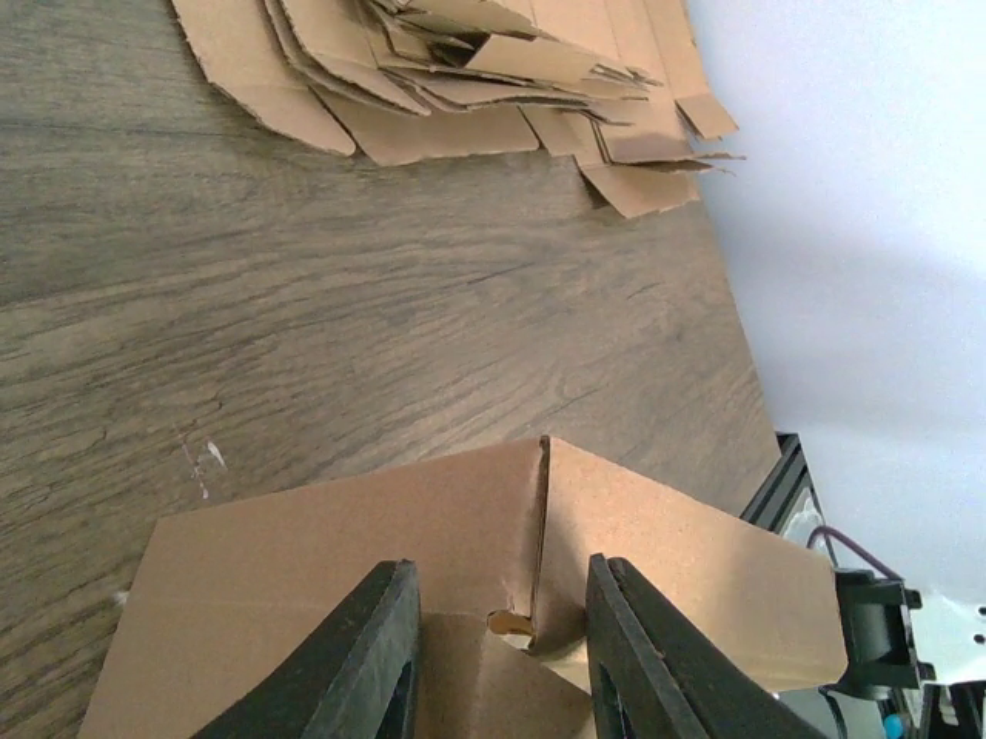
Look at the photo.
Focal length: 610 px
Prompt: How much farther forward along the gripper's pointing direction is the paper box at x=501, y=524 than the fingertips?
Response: 0.6 centimeters

